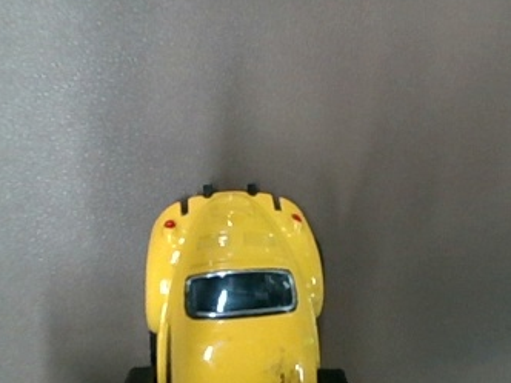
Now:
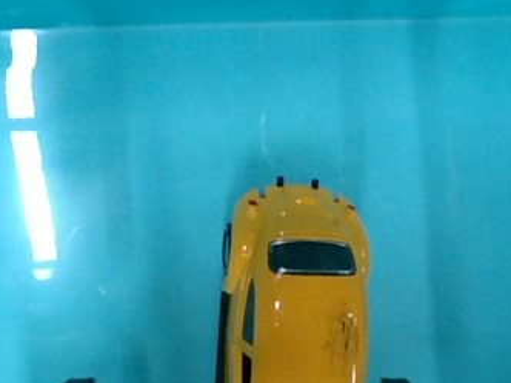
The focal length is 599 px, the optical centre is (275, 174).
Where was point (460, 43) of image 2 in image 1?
out of view
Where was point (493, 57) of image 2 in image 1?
out of view
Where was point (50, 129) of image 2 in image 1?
out of view
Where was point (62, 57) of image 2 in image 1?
out of view
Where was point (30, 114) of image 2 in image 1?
out of view
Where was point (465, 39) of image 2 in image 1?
out of view
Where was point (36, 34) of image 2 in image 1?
out of view
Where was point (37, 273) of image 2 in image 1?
out of view
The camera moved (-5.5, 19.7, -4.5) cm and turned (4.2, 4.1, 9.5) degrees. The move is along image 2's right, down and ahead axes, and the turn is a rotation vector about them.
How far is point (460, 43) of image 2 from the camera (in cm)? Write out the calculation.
Same point in image 1: out of view, so can't triangulate
Depth by eye ≈ 21.7 cm
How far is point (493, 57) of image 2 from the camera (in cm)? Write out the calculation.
Same point in image 1: out of view, so can't triangulate
Depth by eye ≈ 22.0 cm
